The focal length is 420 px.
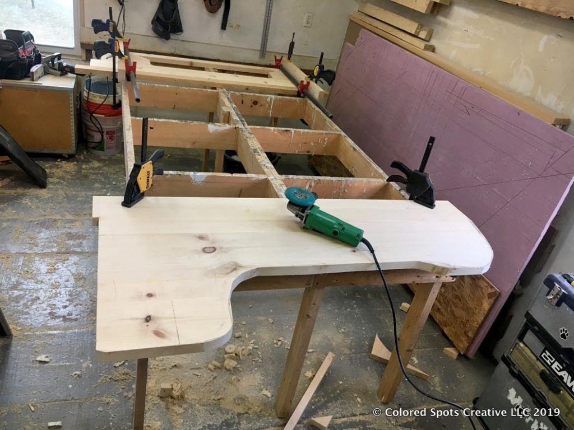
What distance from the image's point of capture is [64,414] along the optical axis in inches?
64.4

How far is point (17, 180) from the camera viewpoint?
118 inches

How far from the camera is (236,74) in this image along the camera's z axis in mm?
3426

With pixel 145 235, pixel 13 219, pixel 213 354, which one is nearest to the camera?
pixel 145 235

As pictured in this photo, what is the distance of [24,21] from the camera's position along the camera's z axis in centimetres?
352

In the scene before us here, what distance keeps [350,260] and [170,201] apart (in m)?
0.64

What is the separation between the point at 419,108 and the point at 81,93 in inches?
104

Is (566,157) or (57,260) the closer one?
(566,157)

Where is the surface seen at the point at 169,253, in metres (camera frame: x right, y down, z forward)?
(-0.33, 0.11, 1.17)

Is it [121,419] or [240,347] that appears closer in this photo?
[121,419]

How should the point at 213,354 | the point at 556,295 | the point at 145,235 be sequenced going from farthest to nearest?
the point at 213,354 > the point at 556,295 > the point at 145,235

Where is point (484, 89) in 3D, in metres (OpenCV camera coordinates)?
(1.06, -0.68, 2.28)

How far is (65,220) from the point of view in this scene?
268cm

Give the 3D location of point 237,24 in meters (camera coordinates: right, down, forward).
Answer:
(-0.44, -1.67, 3.72)

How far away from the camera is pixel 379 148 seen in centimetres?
302

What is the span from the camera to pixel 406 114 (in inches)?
108

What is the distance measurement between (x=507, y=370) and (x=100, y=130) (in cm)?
322

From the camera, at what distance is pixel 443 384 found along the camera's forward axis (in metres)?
2.10

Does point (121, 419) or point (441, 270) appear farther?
point (121, 419)

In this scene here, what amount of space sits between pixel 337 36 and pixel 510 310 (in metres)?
2.93

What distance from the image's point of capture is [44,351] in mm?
1858

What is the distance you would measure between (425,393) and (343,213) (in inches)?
36.9

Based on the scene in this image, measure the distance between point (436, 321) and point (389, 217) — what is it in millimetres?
1185
